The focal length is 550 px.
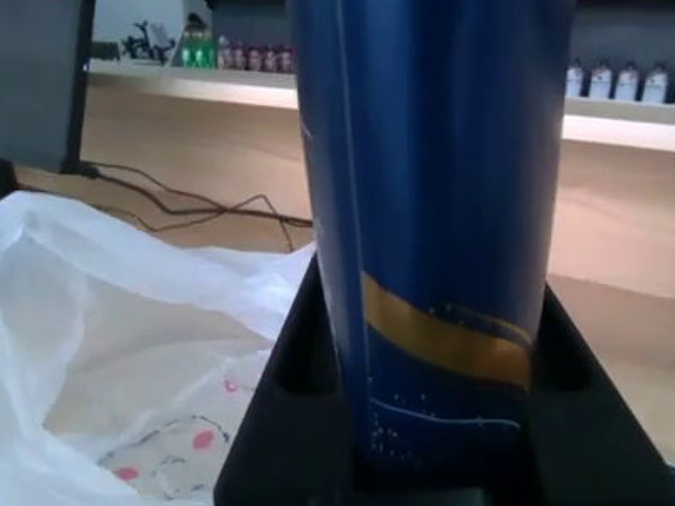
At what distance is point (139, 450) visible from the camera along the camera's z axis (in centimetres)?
34.7

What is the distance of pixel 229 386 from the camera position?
1.321 ft

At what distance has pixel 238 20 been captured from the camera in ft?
7.956

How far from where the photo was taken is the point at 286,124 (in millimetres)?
672

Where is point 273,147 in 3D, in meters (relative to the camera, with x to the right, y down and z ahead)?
(-0.079, -0.133, 0.692)

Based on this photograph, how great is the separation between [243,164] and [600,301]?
0.465 m

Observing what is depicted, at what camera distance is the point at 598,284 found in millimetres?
537

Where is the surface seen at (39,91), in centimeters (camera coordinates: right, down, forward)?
(-29.3, -16.1, 55.4)

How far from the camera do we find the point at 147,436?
0.355 m

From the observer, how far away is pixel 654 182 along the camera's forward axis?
1.579ft

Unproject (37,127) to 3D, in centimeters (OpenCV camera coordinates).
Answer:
(-29.6, -12.5, 55.7)

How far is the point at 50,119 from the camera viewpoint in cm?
54.2

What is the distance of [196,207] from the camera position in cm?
77.9
